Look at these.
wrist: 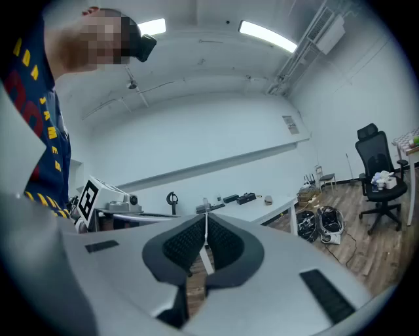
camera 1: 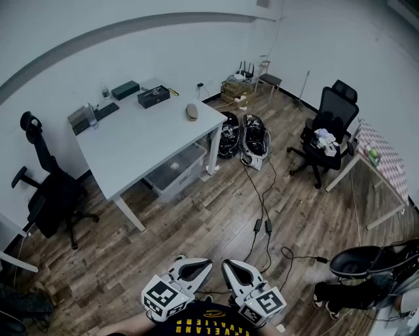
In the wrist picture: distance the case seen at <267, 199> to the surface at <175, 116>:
2.00 meters.
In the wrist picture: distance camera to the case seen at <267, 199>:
0.88 meters.
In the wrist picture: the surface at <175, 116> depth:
1.76 meters.
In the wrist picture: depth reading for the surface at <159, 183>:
1.64 meters.
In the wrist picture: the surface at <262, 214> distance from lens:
0.71 meters.
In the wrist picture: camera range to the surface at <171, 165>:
1.57 meters.
